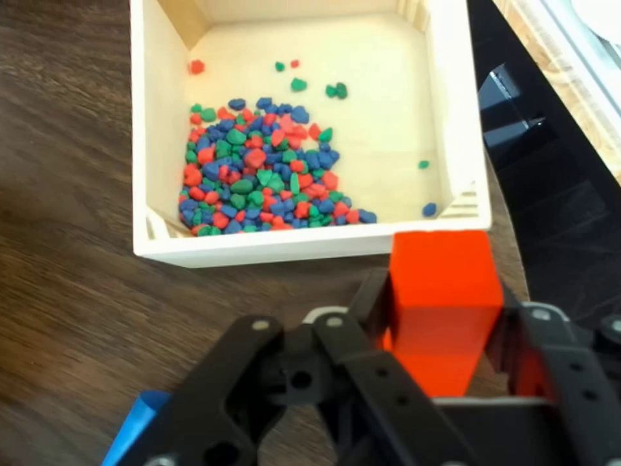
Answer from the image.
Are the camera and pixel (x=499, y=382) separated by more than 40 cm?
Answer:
No
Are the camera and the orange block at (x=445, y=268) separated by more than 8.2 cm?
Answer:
Yes
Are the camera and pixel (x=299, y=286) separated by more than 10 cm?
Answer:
Yes
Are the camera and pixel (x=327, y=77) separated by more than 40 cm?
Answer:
No
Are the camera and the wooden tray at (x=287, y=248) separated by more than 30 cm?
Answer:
No
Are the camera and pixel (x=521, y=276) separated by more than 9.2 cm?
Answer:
Yes
